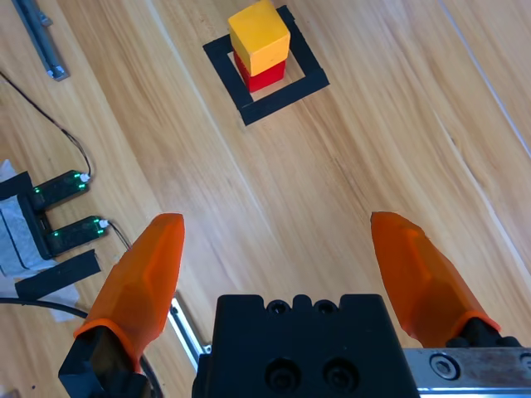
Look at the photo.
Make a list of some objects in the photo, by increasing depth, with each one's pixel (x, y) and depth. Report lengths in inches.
yellow cube: [259, 36]; 10.7 in
red cube: [275, 73]; 13.0 in
metal rail: [36, 22]; 13.3 in

